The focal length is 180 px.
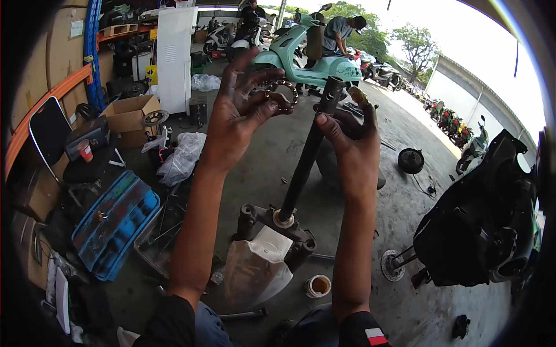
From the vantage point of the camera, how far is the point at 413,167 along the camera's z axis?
1.478 m

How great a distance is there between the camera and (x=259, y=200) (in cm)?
103.0

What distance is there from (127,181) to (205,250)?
74.4 cm

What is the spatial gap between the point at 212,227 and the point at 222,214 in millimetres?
715

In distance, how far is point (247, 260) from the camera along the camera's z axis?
1.593 feet

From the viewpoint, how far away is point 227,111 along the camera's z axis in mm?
197

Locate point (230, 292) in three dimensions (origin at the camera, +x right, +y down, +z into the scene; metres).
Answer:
(-0.162, 0.408, 0.488)

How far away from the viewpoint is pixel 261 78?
225 millimetres

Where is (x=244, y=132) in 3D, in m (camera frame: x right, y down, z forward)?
(-0.039, -0.045, 0.198)

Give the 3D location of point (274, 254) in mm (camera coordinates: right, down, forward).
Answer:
(-14, 257, 519)

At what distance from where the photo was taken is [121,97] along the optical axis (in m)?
1.429

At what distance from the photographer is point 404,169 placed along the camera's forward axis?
1635 millimetres

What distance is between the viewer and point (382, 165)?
1.587 metres

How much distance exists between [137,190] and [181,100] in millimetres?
984

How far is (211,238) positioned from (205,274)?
0.279 ft

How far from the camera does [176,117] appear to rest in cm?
103.5

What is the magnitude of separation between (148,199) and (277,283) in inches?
26.97

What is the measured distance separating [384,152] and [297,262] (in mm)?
1873
